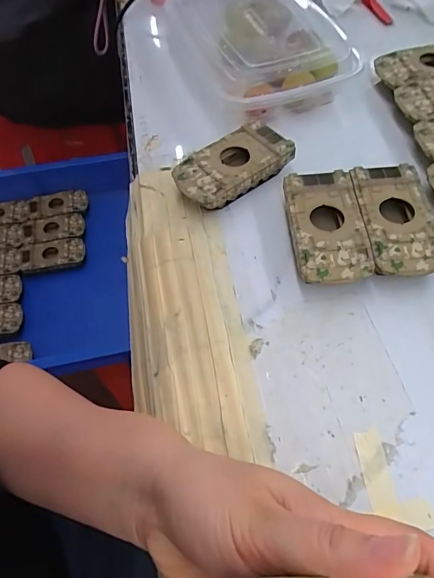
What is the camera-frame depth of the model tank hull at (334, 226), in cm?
31.9
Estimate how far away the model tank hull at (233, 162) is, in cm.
35.9
